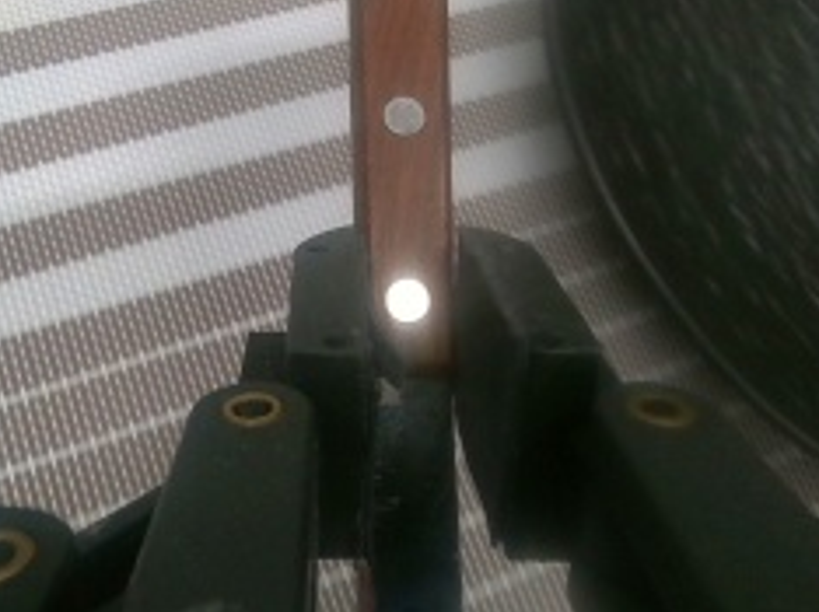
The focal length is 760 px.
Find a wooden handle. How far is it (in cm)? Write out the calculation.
Location: (386, 138)
Endpoints: (355, 119), (446, 117)
Span in pixels = √((446 - 355)² + (119 - 117)²) = 91 px
Actual span ≈ 1.2 cm
Depth = focal length × actual span / span in pixels = 760 × 1.2 / 91 = 10.0 cm
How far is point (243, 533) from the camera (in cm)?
5.8
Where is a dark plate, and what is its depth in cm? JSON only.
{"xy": [813, 36], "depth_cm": 18.6}
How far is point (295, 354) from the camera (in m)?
0.077
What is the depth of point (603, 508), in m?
0.071
